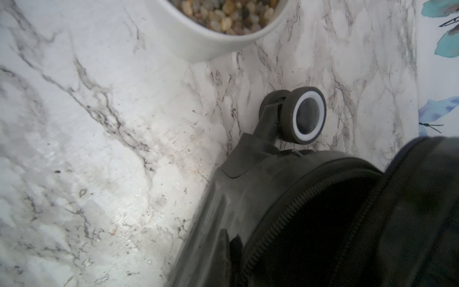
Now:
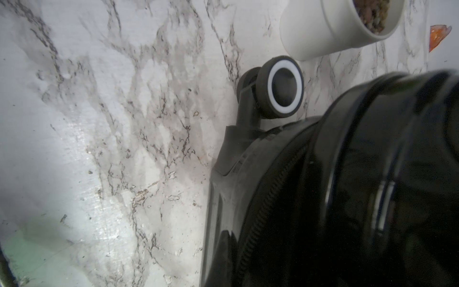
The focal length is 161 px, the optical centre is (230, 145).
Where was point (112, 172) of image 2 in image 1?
out of view
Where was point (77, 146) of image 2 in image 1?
out of view
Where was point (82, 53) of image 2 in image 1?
out of view
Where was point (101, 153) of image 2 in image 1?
out of view
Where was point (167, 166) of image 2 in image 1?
[76, 258]
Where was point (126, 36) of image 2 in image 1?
out of view
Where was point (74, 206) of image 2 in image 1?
out of view
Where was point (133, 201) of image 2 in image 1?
out of view
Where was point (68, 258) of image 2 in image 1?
out of view
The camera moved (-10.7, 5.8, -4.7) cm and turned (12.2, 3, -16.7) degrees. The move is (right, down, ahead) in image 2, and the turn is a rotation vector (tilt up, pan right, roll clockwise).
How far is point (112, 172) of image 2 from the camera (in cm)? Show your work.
In image 1: out of view, so can't triangulate
Depth ≈ 14.7 cm
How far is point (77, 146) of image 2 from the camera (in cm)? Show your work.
In image 1: out of view, so can't triangulate
Depth ≈ 13.6 cm
